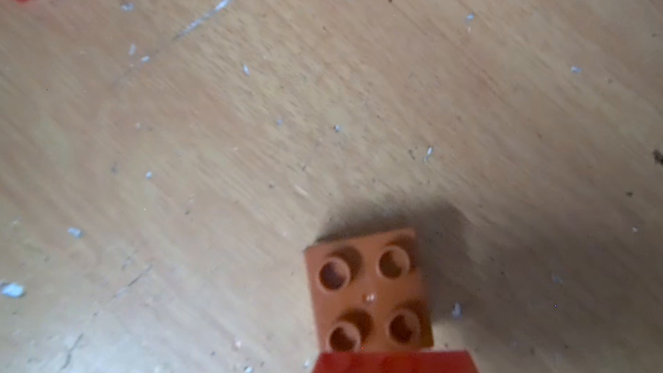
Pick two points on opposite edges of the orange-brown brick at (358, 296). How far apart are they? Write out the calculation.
Actual size ≈ 3.2 cm
Endpoints: (312, 305), (426, 285)
Apparent size = sqrt((426 - 312)^2 + (305 - 285)^2) = 116 px
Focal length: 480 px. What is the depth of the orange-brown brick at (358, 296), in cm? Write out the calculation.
Depth = focal length * actual size / apparent size = 480 * 3.2 / 116 = 13.2 cm
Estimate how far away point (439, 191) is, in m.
0.153
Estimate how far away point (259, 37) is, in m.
0.153
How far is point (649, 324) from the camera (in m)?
0.152
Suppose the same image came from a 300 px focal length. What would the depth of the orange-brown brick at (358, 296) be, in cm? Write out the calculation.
Depth = focal length * actual size / apparent size = 300 * 3.2 / 116 = 8.3 cm
